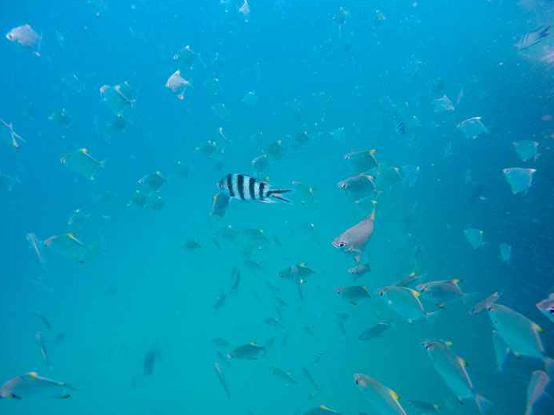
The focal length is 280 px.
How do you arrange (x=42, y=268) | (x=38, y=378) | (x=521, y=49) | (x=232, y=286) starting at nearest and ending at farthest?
(x=38, y=378) → (x=232, y=286) → (x=521, y=49) → (x=42, y=268)

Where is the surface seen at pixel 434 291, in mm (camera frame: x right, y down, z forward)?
(2521, 1350, 4439)

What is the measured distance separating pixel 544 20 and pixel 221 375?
28969mm

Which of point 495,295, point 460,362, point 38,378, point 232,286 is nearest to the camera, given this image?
point 460,362

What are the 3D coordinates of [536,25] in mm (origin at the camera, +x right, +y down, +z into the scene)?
(18478, -12946, 19817)

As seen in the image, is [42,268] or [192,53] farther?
[42,268]

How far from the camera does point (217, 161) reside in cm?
1089

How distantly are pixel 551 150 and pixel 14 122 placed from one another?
53337mm

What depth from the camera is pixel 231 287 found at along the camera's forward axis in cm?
779

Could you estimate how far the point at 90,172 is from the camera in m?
7.56

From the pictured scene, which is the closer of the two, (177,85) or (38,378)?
(38,378)

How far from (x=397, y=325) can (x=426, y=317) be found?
9001 mm

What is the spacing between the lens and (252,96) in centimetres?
1213

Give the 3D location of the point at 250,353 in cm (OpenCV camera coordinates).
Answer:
(-56, 308, 583)

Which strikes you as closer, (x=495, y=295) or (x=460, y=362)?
(x=460, y=362)

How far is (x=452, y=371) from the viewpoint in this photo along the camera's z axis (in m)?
3.67

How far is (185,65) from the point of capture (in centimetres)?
945

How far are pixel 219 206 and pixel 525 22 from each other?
100.0 ft

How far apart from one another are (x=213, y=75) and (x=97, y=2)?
22177 mm

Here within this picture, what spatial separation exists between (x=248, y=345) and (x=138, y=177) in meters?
30.5

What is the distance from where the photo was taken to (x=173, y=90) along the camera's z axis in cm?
803

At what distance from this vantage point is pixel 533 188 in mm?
9013

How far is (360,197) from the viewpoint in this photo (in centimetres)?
536
